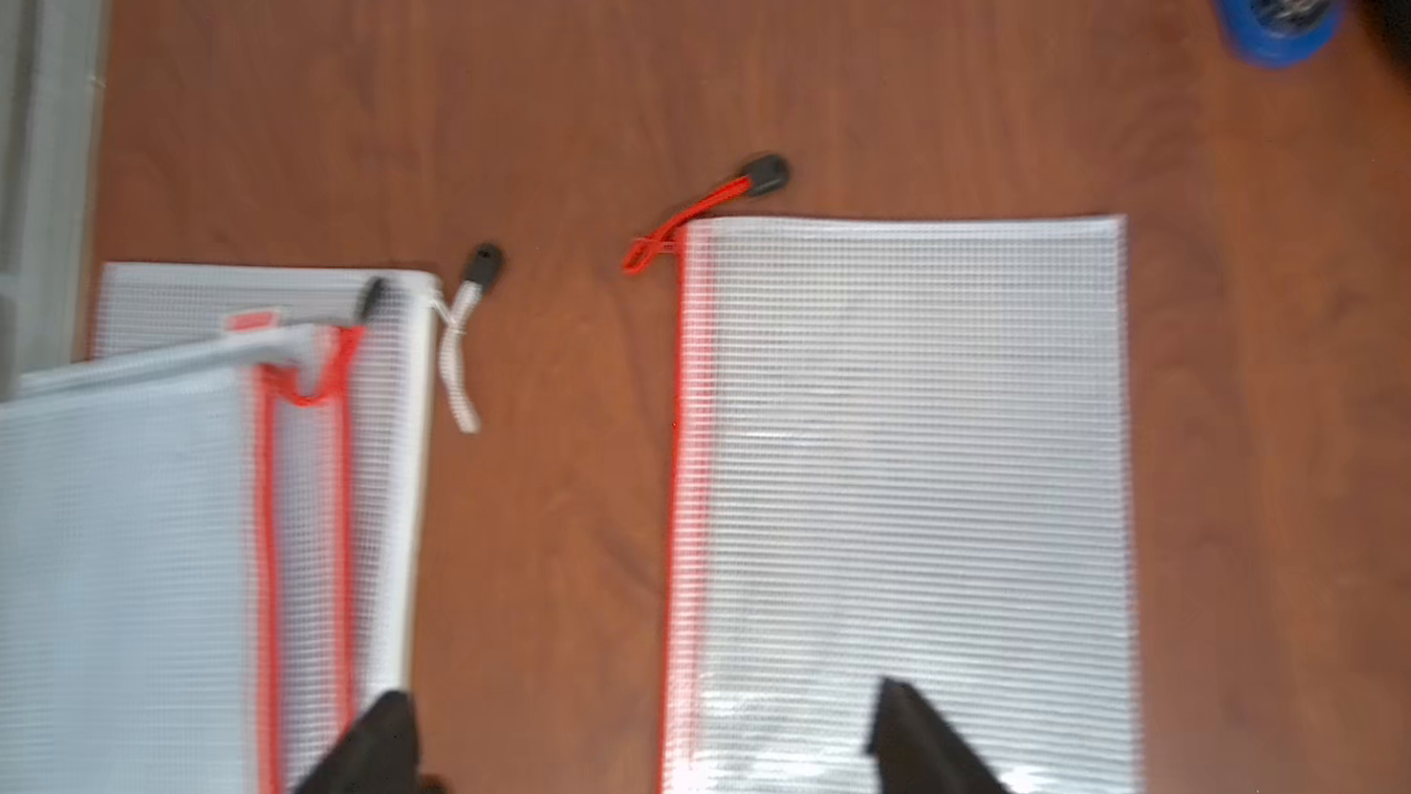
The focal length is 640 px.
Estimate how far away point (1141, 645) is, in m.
0.239
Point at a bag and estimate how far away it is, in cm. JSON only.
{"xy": [900, 539], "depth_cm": 25.5}
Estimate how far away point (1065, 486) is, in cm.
24.9
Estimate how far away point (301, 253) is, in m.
0.316
